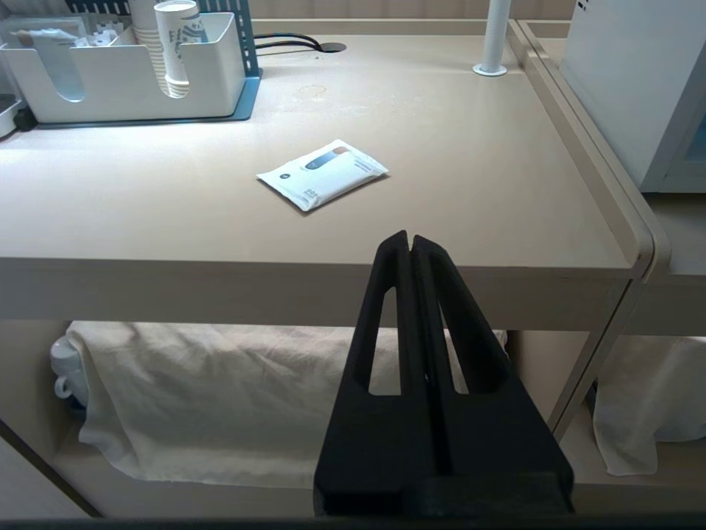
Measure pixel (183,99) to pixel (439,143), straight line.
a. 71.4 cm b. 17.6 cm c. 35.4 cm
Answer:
c
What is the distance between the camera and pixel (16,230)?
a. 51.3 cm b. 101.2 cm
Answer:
a
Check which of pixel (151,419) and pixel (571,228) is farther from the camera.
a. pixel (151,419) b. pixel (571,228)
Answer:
a
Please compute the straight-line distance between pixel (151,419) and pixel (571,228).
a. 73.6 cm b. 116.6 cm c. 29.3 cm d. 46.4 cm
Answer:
a
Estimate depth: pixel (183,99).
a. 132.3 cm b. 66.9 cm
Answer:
b
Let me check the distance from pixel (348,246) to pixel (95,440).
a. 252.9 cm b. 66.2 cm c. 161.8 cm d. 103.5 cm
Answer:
b
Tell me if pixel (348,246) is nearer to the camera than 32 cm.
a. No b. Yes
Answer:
a
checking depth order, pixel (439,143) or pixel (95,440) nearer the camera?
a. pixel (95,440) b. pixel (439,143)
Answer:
b
